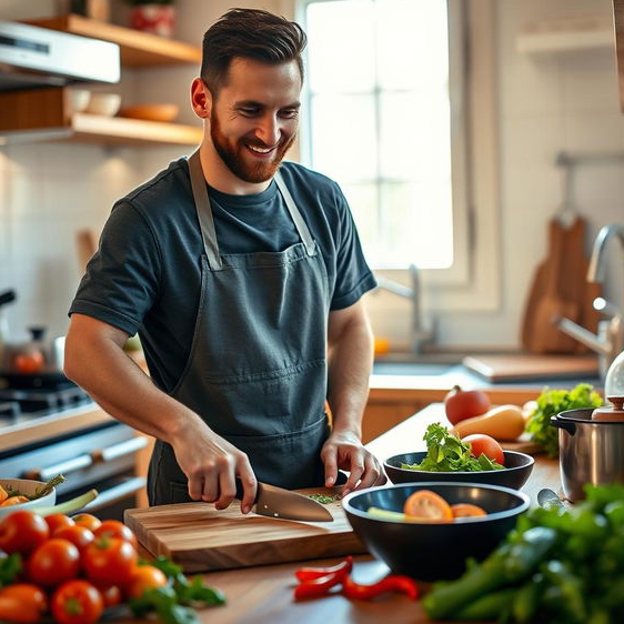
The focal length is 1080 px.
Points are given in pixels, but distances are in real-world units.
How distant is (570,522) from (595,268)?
1.94 meters

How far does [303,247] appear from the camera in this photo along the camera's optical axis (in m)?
2.19

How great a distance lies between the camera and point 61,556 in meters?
1.23

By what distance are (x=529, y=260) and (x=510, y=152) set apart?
0.41 meters

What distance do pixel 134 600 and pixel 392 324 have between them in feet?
9.99

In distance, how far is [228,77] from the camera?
6.35 ft

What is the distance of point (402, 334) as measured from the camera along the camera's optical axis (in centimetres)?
421

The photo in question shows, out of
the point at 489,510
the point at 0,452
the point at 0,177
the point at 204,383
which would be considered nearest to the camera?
the point at 489,510

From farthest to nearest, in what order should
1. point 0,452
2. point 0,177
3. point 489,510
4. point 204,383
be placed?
point 0,177 → point 0,452 → point 204,383 → point 489,510

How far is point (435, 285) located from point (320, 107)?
87cm

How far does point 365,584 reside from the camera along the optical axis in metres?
1.36

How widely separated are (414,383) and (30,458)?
123 cm

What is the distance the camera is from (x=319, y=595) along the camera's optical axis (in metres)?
1.34

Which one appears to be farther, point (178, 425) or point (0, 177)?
point (0, 177)

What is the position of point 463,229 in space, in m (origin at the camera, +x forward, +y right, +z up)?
(4.09, 0.57, 0.31)

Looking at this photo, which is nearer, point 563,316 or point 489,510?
point 489,510

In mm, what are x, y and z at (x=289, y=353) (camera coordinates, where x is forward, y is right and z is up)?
(2112, -44, -81)

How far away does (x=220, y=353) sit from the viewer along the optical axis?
201cm

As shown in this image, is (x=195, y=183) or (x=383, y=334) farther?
(x=383, y=334)

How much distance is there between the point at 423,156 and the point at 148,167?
1.18m

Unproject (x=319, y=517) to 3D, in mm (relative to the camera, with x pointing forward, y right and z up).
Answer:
(1580, 10, -299)

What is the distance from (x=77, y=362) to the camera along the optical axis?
182 cm

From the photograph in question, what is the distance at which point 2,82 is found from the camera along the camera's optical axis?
11.2ft
